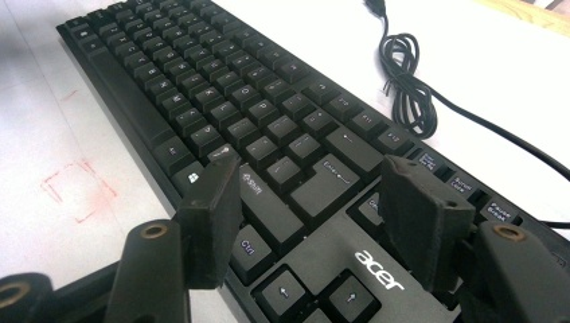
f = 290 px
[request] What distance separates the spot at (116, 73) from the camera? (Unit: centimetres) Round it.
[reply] Estimated at 21 centimetres.
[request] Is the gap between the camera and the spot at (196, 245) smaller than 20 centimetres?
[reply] yep
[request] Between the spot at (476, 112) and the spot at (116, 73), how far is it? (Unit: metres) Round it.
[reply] They're about 0.26 metres apart.
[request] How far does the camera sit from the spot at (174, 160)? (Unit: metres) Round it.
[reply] 0.16 metres.
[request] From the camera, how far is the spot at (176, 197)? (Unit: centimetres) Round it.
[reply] It's roughly 15 centimetres from the lens.
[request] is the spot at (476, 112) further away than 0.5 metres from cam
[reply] nope
